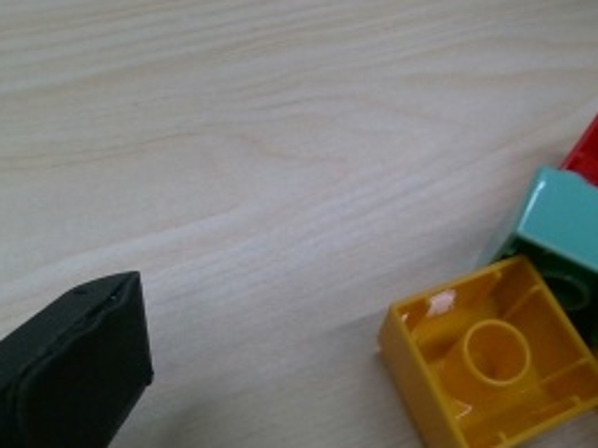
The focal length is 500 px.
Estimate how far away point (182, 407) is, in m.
0.108
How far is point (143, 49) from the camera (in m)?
0.155
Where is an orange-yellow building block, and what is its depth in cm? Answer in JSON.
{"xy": [491, 366], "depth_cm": 10.4}
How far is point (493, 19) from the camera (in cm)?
17.1
